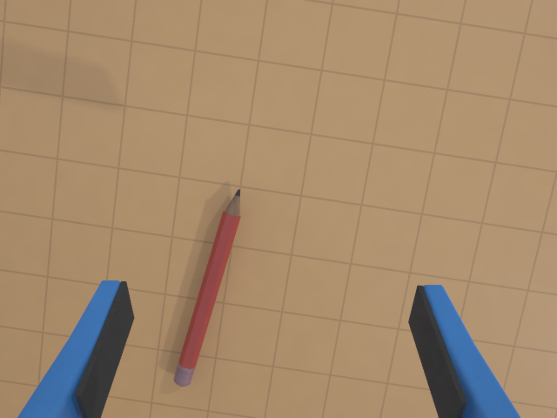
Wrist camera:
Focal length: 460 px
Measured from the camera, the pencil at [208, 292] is 25.0 cm away.
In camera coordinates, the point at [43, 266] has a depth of 25.6 cm.
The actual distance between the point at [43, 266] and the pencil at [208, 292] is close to 9.5 cm.
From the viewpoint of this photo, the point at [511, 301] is 26.4 cm away.
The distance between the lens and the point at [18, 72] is 24.0 cm.
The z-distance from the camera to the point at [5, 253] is 25.4 cm.
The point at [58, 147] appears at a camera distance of 24.6 cm.
